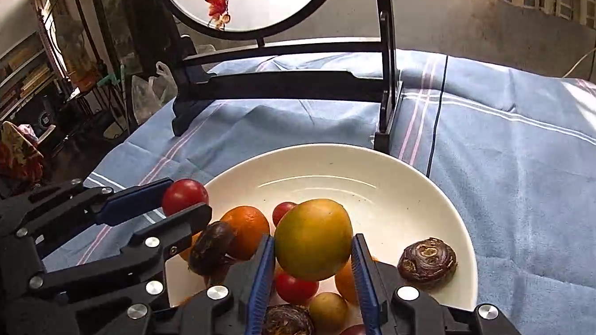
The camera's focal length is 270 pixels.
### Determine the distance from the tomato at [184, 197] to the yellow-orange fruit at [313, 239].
8.5 centimetres.

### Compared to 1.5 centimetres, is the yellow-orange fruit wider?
Yes.

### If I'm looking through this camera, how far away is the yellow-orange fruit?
11.2 centimetres.

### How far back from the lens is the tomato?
14.8 centimetres.

